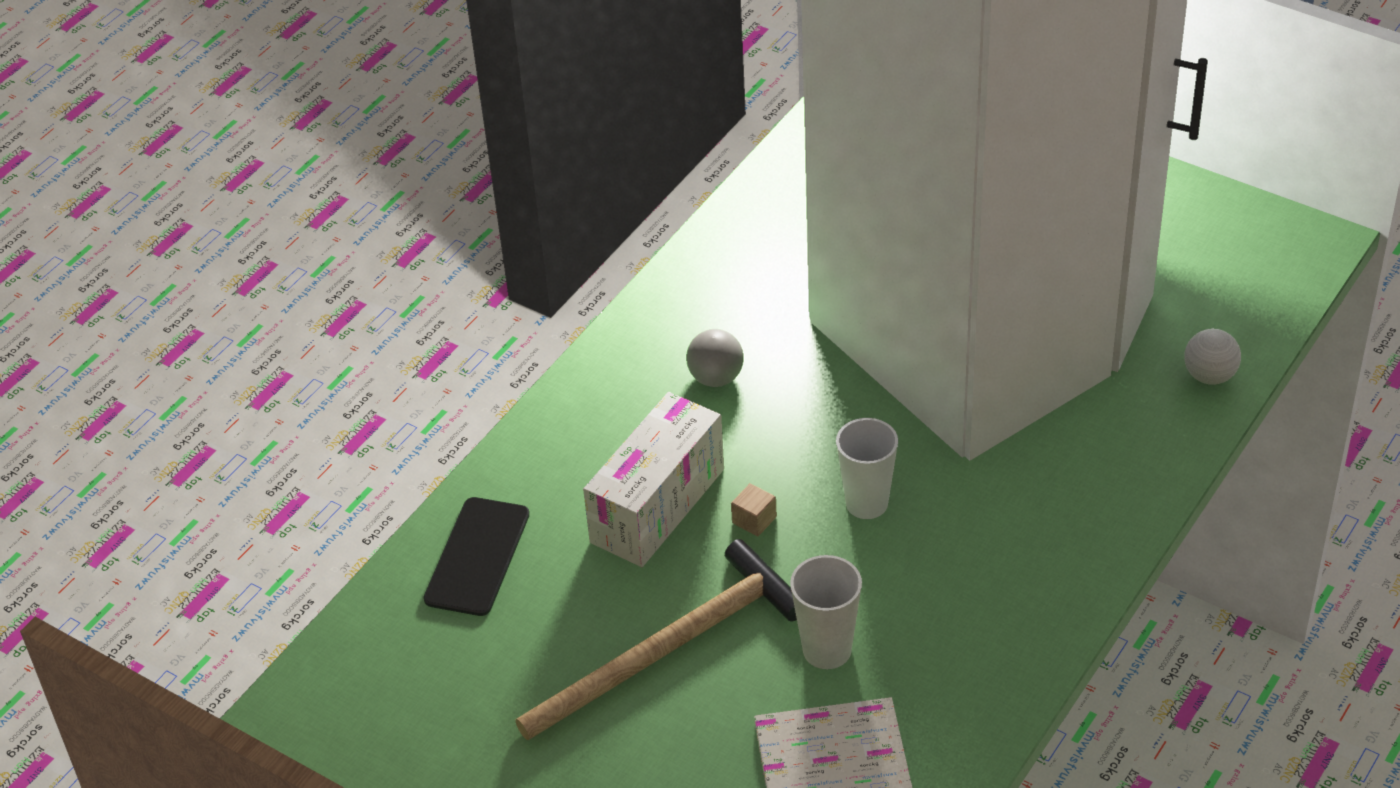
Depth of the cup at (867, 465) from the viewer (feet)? 8.7 feet.
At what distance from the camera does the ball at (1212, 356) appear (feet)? 9.2 feet.
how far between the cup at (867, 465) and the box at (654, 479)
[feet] 0.7 feet.
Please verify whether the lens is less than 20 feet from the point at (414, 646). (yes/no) Yes.
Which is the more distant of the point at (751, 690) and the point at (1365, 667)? The point at (1365, 667).
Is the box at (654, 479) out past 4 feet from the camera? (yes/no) Yes.
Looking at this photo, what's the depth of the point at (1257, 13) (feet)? 9.5 feet.
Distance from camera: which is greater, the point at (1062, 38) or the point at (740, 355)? The point at (740, 355).
